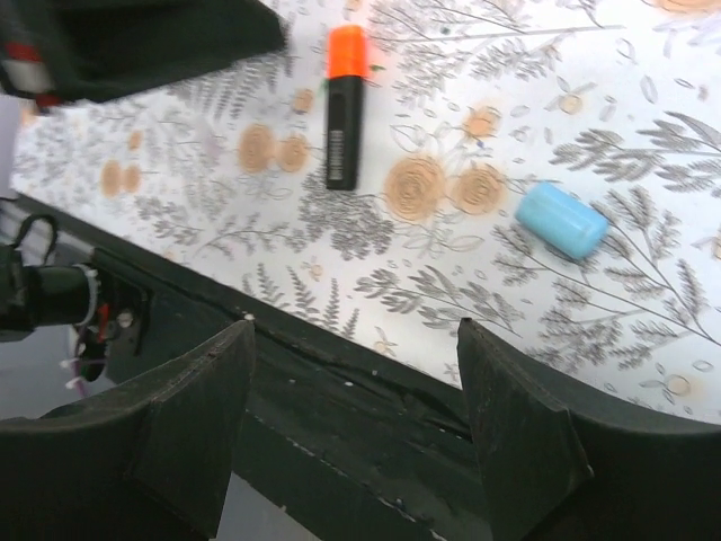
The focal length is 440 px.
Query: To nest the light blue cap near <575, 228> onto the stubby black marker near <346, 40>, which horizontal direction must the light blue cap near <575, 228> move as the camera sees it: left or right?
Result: left
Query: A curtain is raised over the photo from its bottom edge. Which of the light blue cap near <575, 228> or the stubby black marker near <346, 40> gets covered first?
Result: the light blue cap
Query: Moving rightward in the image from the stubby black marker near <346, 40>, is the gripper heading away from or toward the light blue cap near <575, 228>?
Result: toward
